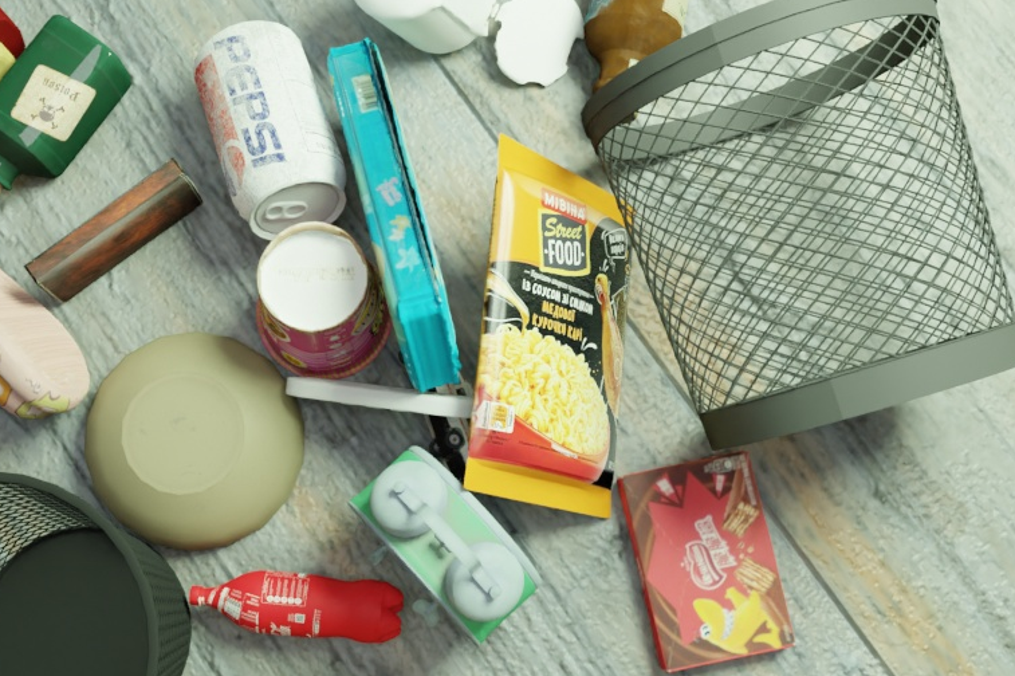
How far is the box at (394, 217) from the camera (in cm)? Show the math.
Opposite edges: (347, 43), (440, 388)
Physical size ~ 22.9 cm
Apparent size = sqrt((440 - 347)**2 + (388 - 43)**2) = 357 px
Focal length ~ 1230 px
Depth = focal length * physical size / apparent size = 1230 * 22.9 / 357 = 78.9 cm
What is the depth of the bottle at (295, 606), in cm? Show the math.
Opposite edges: (188, 595), (400, 614)
Physical size ~ 14.1 cm
Apparent size = sqrt((400 - 188)**2 + (614 - 595)**2) = 213 px
Depth = focal length * physical size / apparent size = 1230 * 14.1 / 213 = 81.4 cm
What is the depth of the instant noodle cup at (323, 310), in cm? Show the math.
Opposite edges: (322, 222), (323, 378)
Physical size ~ 10.3 cm
Apparent size = sqrt((323 - 322)**2 + (378 - 222)**2) = 156 px
Depth = focal length * physical size / apparent size = 1230 * 10.3 / 156 = 81.2 cm
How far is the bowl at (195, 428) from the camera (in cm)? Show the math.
Opposite edges: (84, 441), (305, 441)
Physical size ~ 14.9 cm
Apparent size = 305 - 84 = 221 px
Depth = focal length * physical size / apparent size = 1230 * 14.9 / 221 = 82.9 cm
